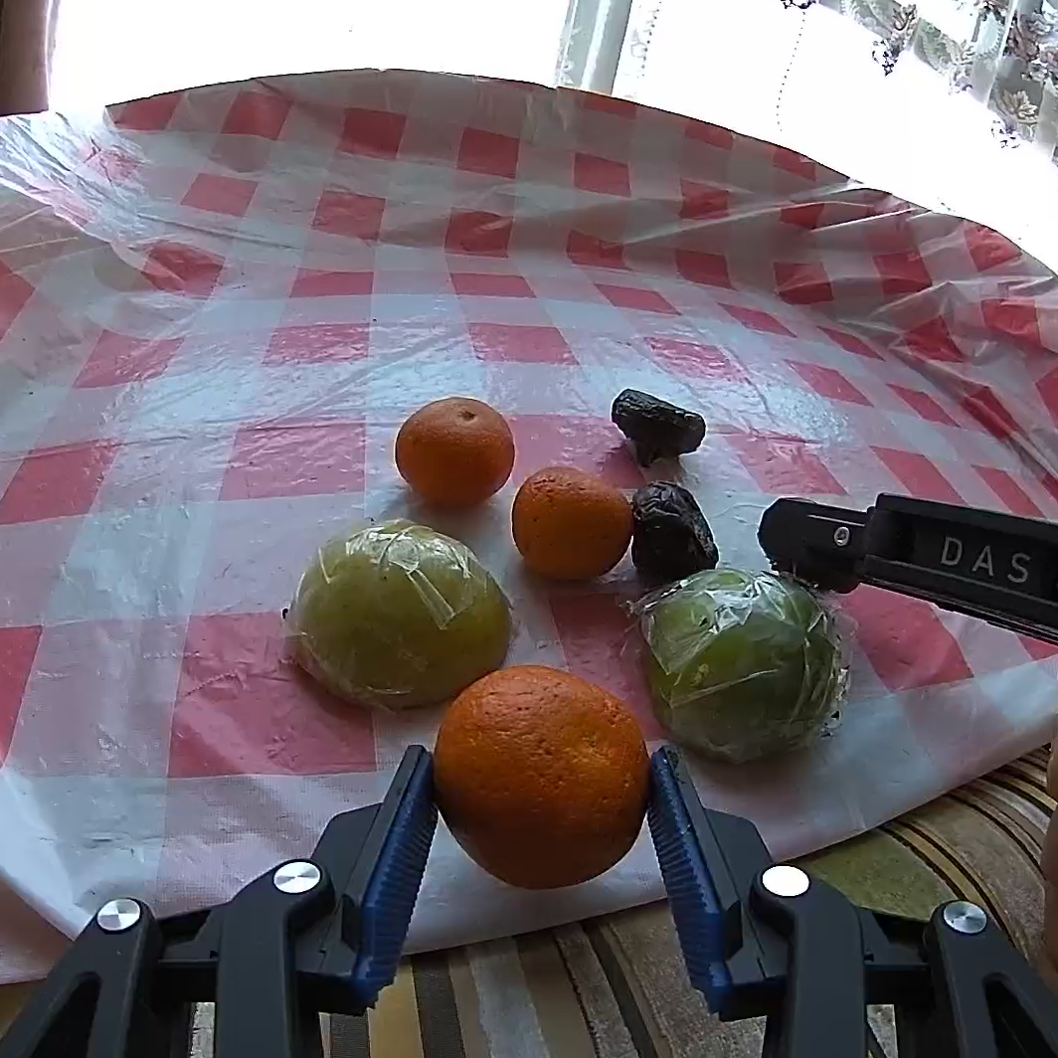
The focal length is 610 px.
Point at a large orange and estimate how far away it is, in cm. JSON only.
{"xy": [542, 777], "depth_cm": 10.2}
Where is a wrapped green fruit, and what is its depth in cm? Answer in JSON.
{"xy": [742, 660], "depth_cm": 15.3}
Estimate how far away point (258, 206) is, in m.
0.37
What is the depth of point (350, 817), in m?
0.09
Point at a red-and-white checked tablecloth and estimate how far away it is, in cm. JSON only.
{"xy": [43, 369], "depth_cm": 23.1}
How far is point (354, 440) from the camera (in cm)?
23.6
